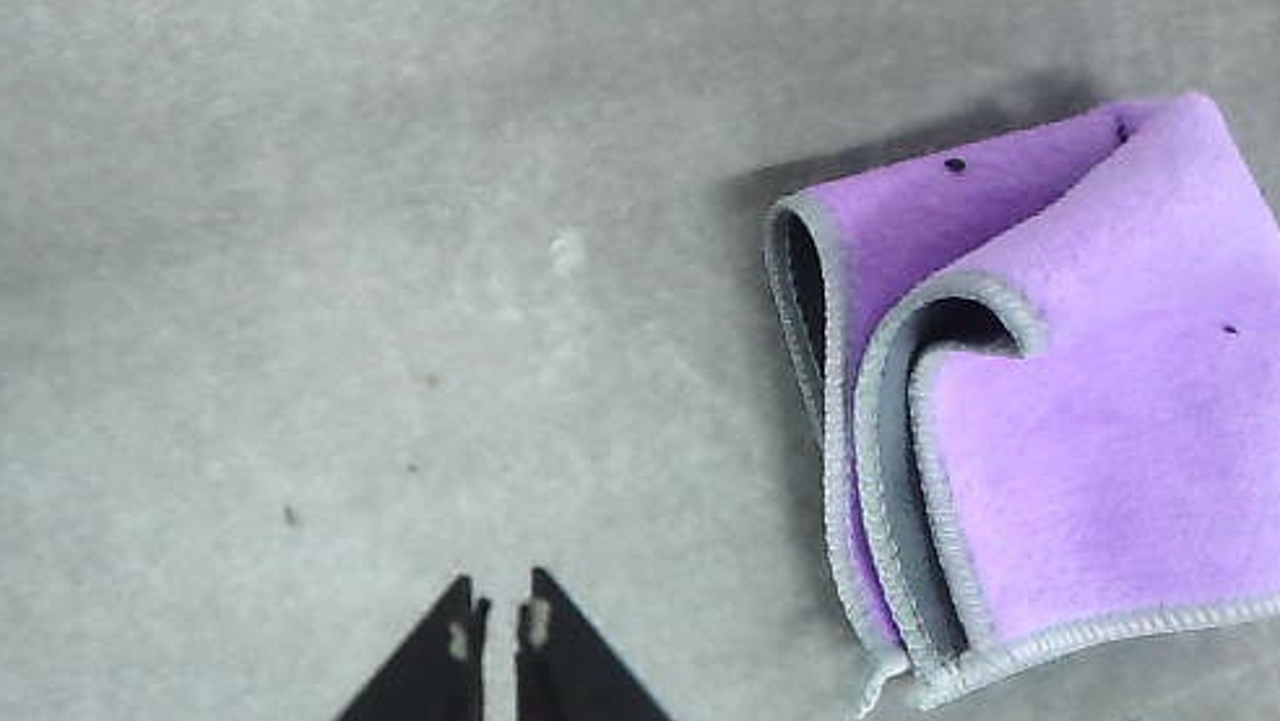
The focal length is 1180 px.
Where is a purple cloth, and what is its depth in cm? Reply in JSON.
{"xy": [1041, 324], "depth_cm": 23.1}
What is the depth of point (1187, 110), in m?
0.277
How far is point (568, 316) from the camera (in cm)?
27.6
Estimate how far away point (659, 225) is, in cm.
28.2
